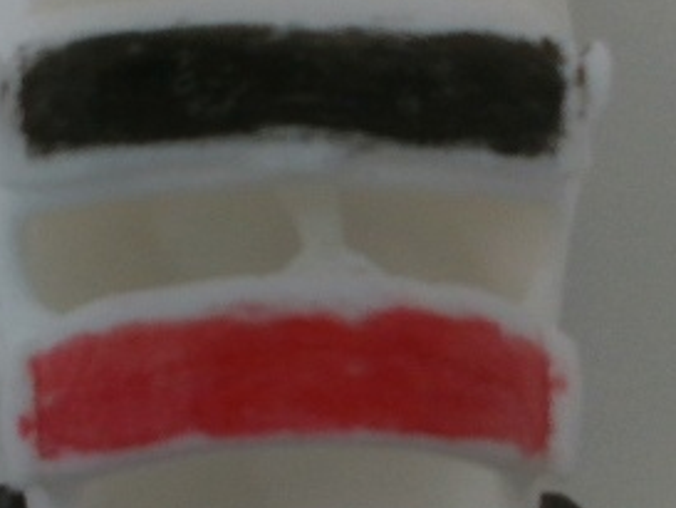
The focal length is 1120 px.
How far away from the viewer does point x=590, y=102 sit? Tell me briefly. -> It's 12.8 centimetres away.
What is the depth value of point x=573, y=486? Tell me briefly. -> Maybe 14.2 centimetres.
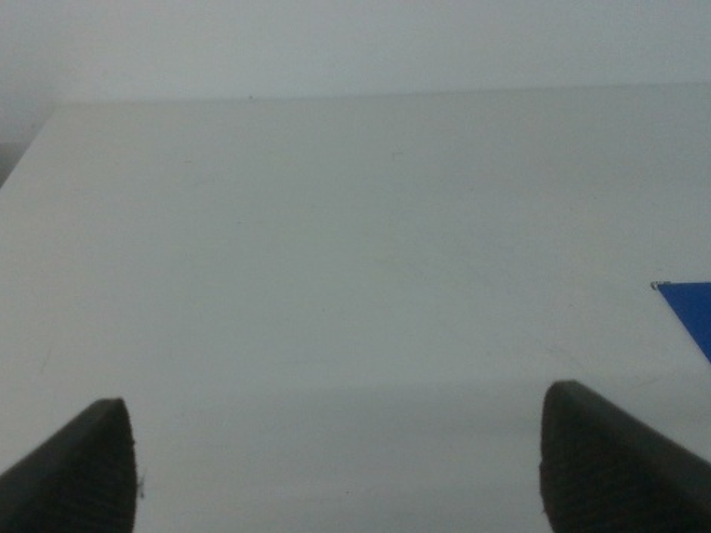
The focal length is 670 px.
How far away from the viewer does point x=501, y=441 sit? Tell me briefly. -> It's 28.7 centimetres away.
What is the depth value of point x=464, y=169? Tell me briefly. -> Maybe 50.2 centimetres.
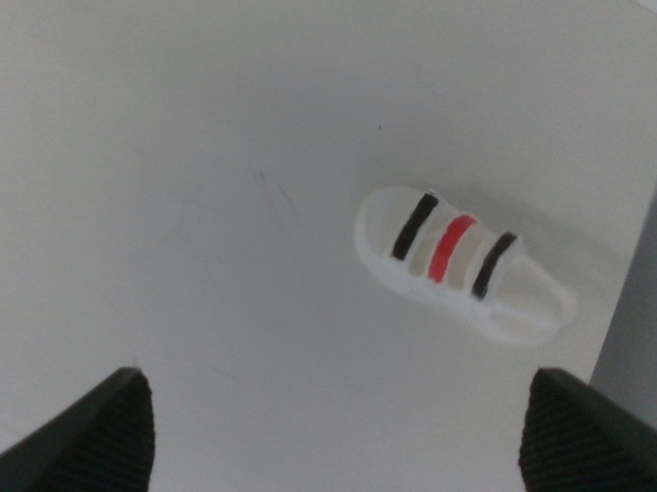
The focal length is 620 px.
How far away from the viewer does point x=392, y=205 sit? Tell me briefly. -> It's 35.8 centimetres away.
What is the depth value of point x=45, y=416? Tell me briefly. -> Maybe 30.3 centimetres.
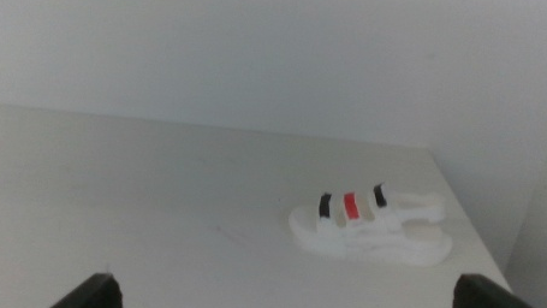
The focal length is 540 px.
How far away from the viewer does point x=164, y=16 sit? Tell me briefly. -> It's 60.1 centimetres away.
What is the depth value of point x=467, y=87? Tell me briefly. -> Maybe 63.5 centimetres.
